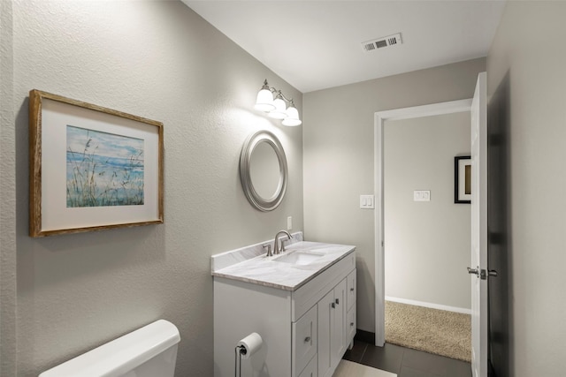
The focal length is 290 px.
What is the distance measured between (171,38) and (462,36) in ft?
5.92

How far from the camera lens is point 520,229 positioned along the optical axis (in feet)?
4.31

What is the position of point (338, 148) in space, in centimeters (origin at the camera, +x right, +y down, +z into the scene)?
(51, -37, 266)

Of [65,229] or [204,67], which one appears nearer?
[65,229]

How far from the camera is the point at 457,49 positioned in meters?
2.02

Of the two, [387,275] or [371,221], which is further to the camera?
[387,275]

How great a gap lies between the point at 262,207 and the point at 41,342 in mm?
1396

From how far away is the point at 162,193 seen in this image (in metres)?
1.38

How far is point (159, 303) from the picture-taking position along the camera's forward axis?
139 cm

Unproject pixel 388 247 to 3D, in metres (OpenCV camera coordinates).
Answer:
(1.28, 0.72, 3.46)

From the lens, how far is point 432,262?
3211mm

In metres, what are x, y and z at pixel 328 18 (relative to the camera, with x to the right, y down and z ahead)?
(0.27, -0.99, 1.67)

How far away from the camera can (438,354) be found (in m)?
2.30

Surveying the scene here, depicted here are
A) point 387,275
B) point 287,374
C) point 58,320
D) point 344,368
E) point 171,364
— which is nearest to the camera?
point 58,320

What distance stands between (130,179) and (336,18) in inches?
56.1

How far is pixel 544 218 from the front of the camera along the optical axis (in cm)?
105

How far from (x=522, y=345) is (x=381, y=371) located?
110 centimetres

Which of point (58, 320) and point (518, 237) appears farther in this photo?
point (518, 237)

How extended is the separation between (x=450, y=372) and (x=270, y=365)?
1487 millimetres

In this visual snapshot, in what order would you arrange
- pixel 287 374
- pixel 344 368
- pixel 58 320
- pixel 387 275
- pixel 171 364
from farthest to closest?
pixel 387 275 → pixel 344 368 → pixel 287 374 → pixel 171 364 → pixel 58 320

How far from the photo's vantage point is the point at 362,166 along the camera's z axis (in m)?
2.56

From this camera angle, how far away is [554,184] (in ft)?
3.21

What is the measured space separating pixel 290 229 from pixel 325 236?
1.23ft
